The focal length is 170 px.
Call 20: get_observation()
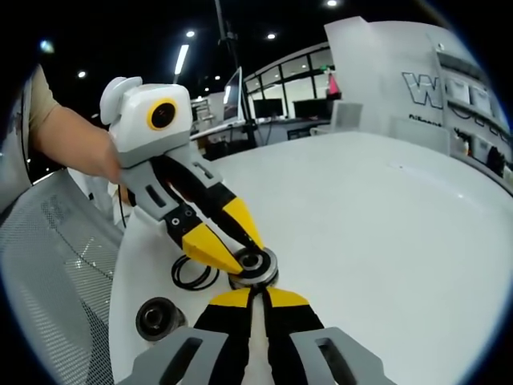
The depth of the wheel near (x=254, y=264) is 127 mm.
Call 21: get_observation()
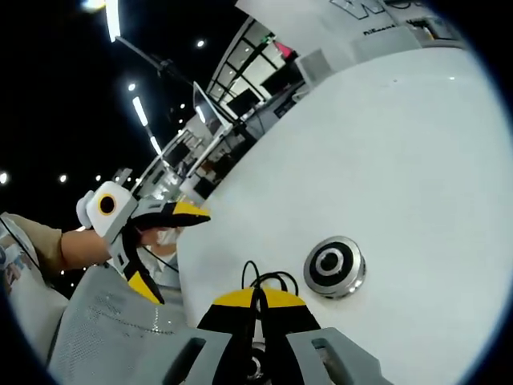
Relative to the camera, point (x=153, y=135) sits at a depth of 3309 mm.
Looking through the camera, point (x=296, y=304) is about 77 mm away.
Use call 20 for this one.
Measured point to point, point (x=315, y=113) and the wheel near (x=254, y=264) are 2966 mm apart.
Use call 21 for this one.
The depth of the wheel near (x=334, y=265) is 95 mm.
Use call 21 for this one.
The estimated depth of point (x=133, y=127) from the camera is 2447 mm.
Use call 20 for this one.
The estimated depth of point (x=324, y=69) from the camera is 2179 mm.
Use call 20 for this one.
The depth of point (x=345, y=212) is 197 mm.
